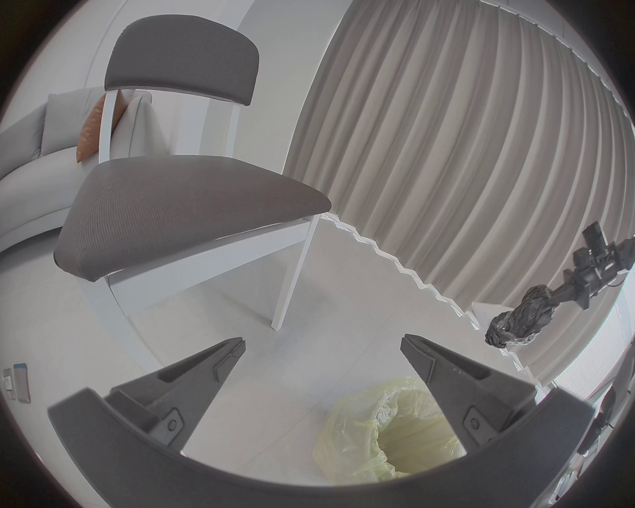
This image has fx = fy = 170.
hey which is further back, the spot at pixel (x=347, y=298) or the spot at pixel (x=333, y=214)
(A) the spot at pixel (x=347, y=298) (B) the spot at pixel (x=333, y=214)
B
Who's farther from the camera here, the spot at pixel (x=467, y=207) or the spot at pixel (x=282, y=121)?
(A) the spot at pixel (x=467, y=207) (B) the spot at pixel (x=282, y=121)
B
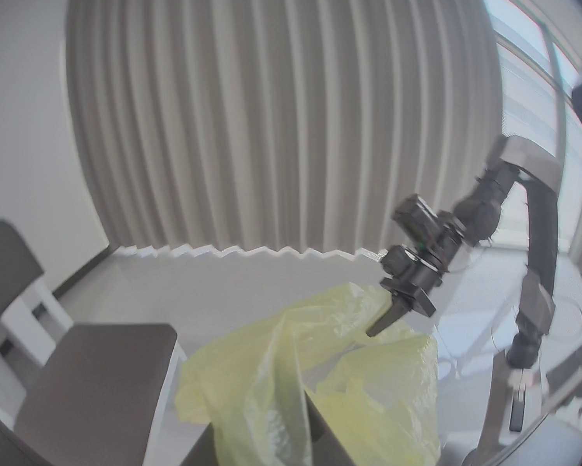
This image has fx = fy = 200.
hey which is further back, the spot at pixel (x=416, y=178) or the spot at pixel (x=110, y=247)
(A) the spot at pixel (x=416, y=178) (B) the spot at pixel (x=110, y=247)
B
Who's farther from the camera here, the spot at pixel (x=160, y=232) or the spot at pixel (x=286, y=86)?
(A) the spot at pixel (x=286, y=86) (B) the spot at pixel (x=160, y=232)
B
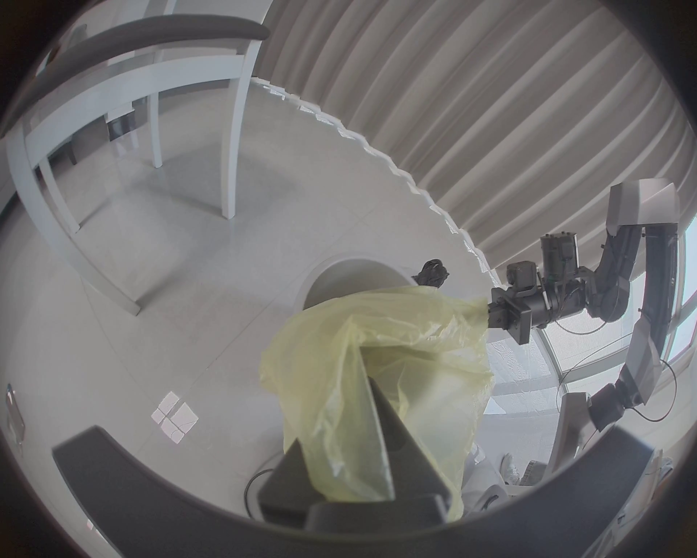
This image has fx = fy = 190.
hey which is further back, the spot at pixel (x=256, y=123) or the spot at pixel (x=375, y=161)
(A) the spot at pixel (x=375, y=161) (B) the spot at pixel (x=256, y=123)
A
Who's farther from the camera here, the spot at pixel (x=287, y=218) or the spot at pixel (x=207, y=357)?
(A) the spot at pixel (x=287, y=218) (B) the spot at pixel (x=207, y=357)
A
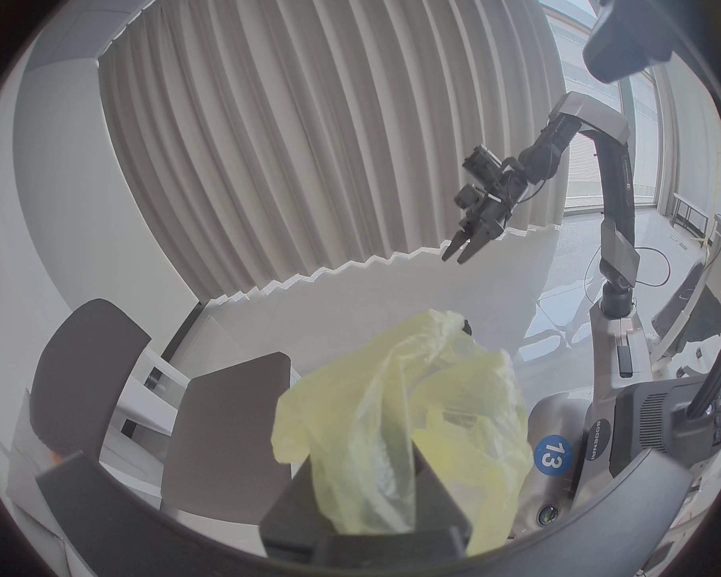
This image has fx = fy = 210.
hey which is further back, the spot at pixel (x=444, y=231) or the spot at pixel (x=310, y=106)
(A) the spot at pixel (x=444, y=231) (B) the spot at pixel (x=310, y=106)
A
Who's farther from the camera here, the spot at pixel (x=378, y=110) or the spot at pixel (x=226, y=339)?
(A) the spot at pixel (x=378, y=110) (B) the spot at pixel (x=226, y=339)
B
